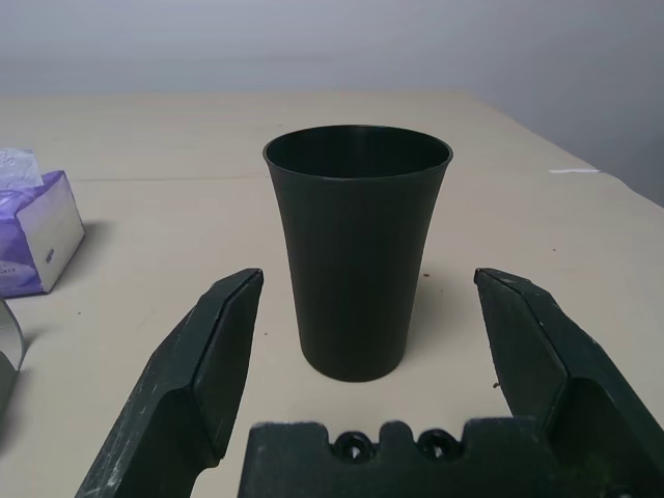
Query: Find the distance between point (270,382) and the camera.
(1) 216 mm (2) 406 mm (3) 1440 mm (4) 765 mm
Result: (1)
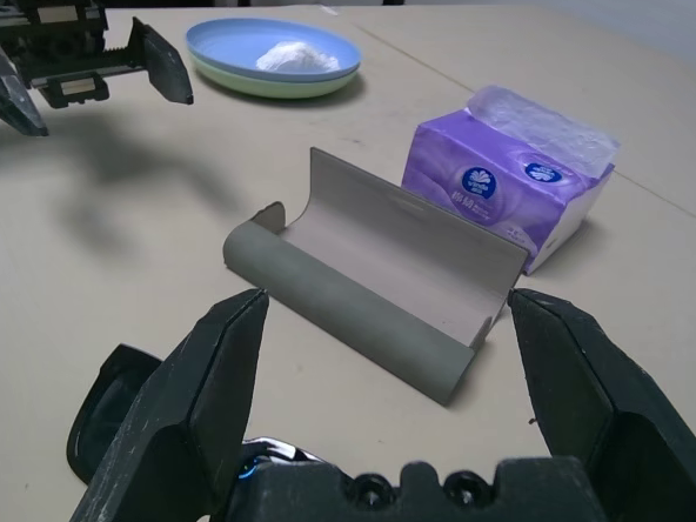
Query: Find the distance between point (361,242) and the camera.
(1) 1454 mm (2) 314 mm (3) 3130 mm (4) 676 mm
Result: (2)
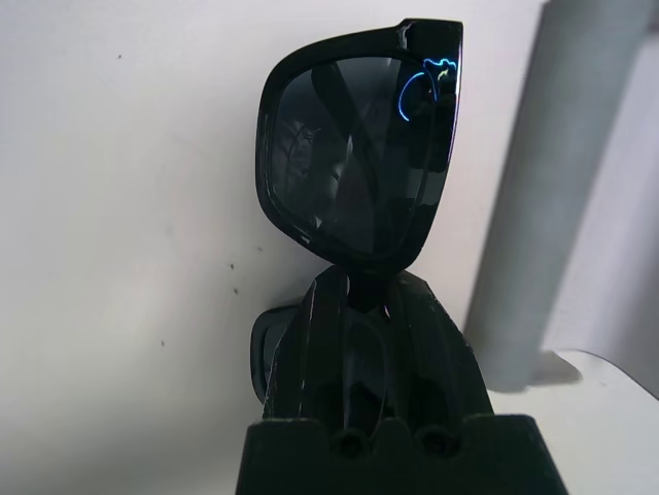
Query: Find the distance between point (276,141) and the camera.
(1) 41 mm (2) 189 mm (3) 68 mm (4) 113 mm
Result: (4)
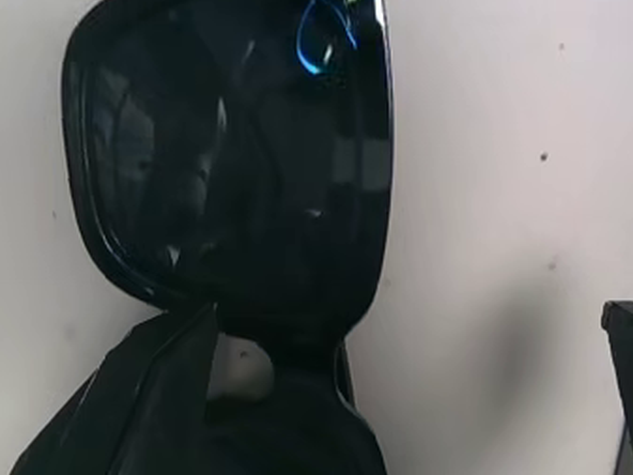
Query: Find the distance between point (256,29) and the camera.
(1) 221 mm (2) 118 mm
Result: (2)
